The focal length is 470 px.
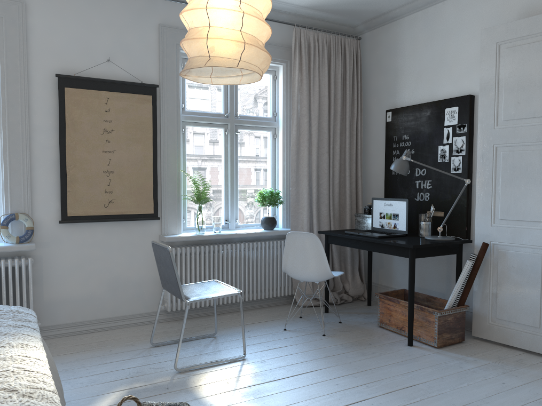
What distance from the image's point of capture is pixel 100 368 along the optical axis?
303cm

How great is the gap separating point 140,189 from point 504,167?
2.83 m

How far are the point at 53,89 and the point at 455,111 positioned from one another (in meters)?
3.19

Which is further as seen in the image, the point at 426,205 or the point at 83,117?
the point at 426,205

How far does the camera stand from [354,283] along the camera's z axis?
15.5ft

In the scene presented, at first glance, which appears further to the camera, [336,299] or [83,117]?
[336,299]

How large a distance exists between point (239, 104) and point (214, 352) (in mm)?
2347

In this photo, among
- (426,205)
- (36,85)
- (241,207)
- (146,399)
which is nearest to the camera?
(146,399)

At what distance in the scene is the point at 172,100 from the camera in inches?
160

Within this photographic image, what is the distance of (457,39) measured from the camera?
3.94 metres

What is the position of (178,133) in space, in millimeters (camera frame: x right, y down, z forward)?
(-801, -601, 4118)

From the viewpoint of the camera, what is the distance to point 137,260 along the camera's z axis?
399cm

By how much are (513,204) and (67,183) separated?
333 cm

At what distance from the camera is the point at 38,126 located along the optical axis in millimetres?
3586

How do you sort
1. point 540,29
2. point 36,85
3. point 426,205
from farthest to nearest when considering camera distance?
point 426,205, point 36,85, point 540,29

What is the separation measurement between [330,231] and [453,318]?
51.1 inches

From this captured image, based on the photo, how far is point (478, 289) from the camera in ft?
11.8

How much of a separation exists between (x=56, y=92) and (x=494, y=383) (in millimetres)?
3647

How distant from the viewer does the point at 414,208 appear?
4.29 m

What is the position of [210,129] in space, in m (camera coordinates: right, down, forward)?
(-0.56, -0.68, 4.41)

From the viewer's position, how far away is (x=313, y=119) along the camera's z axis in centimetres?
452

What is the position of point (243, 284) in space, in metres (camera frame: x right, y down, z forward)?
(-0.26, 0.75, 4.34)

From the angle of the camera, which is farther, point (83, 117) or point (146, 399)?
point (83, 117)
